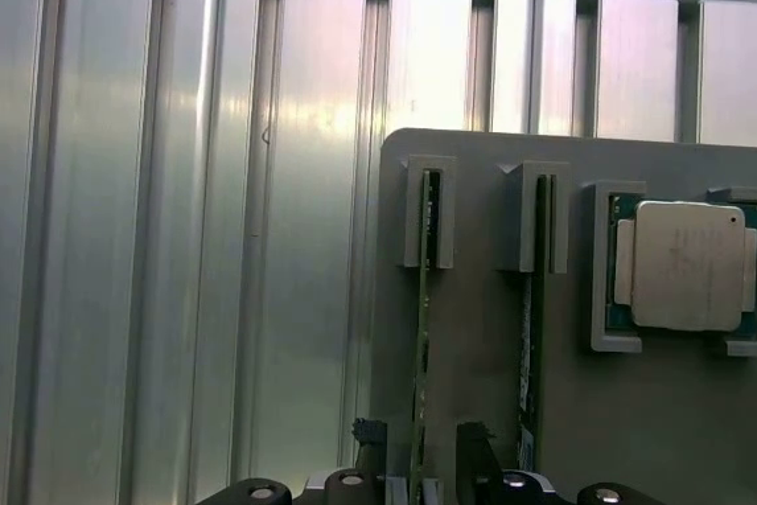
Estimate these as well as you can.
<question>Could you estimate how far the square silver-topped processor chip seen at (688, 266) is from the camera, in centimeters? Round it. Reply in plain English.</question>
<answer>From the viewpoint of this photo, the square silver-topped processor chip seen at (688, 266) is 17 cm away.</answer>
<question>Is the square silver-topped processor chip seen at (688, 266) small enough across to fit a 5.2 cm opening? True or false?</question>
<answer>True</answer>
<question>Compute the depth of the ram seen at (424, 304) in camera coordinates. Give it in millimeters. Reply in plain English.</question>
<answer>From the viewpoint of this photo, the ram seen at (424, 304) is 164 mm away.</answer>
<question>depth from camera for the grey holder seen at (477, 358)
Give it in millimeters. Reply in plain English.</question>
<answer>The grey holder seen at (477, 358) lies at roughly 182 mm from the camera.</answer>
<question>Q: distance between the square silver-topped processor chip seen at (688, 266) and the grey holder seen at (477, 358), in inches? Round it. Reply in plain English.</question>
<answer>In the real scene, the square silver-topped processor chip seen at (688, 266) and the grey holder seen at (477, 358) are separated by 3 in, point to point.</answer>
